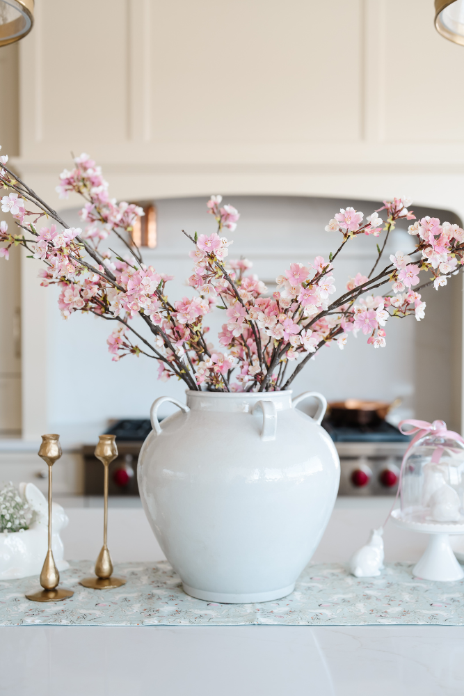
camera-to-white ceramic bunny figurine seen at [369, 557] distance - 1.61 m.
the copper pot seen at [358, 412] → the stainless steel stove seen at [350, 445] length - 0.29 m.
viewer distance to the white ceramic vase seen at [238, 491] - 1.42 m.
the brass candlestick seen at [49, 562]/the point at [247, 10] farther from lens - The point at [247, 10].
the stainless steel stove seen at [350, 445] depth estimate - 3.08 m.
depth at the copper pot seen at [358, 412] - 3.35 m.
